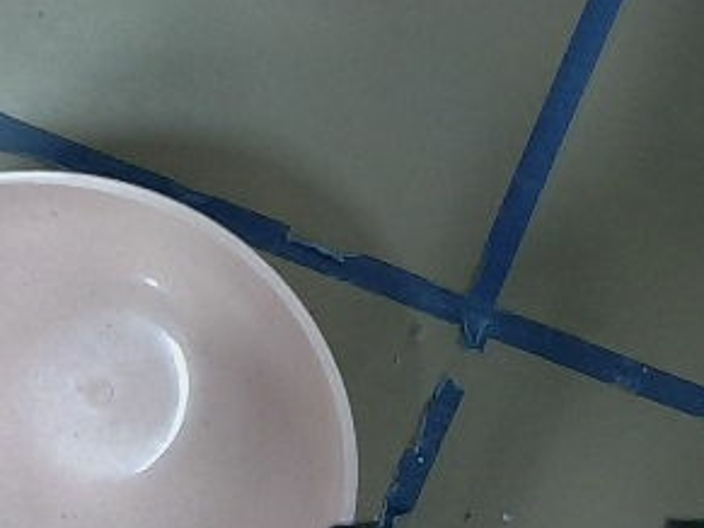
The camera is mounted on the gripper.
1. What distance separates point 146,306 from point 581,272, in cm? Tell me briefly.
Looks like 13.0 centimeters.
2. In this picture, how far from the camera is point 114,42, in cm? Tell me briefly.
Roughly 32.3 centimeters.
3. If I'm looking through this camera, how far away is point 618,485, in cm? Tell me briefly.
Maybe 35.4 centimeters.
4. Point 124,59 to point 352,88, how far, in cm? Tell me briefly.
Close to 6.6 centimeters.
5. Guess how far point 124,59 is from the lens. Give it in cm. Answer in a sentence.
I'd say 32.4 centimeters.
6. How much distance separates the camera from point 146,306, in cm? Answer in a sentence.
Point 146,306 sits about 32.7 centimeters away.
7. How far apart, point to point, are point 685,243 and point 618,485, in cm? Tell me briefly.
Looks like 8.0 centimeters.
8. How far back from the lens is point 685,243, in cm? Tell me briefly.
Approximately 33.8 centimeters.
